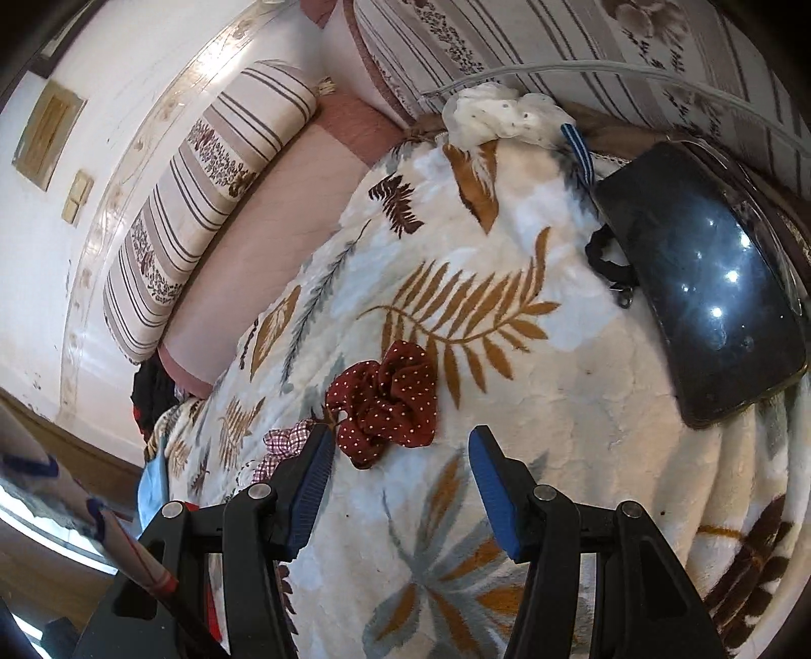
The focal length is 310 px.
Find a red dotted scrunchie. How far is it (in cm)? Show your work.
Pixel: (385, 406)
Edges: (347, 416), (436, 384)
Span in pixels = √((436 − 347)² + (416 − 384)²) = 95 px
Actual span ≈ 6.3 cm
Depth = focal length × actual span ÷ span in pixels = 310 × 6.3 ÷ 95 = 20.6 cm
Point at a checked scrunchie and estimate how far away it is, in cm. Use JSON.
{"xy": [284, 446], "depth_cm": 26.0}
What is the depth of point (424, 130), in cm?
41.7
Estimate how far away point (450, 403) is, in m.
0.193
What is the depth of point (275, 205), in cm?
51.5
